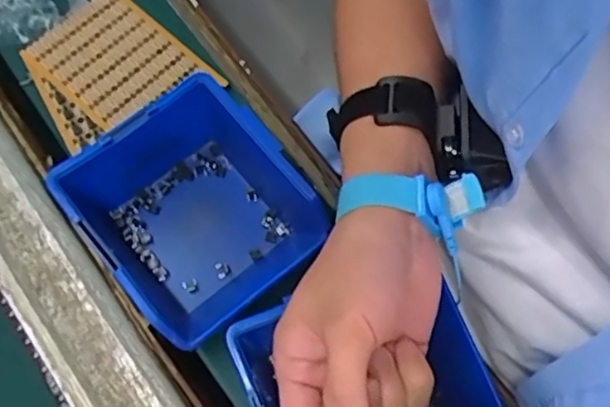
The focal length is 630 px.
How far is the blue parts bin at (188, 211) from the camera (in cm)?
40.1
